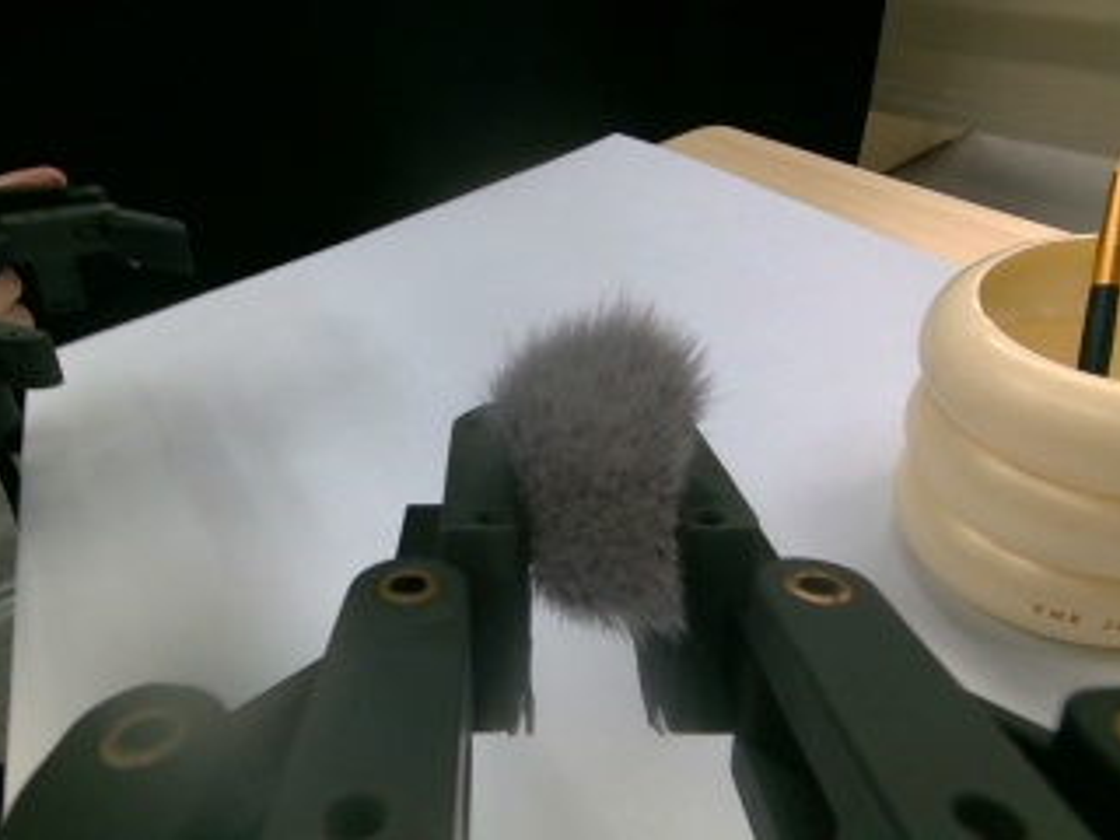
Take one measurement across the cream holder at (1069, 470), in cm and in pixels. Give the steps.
Actual size ≈ 12.5 cm
Edge pixels: (1069, 239), (1069, 638)
Apparent size = 638 − 239 = 399 px
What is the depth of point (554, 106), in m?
1.085
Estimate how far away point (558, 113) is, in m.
1.095
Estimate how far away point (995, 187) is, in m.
1.741
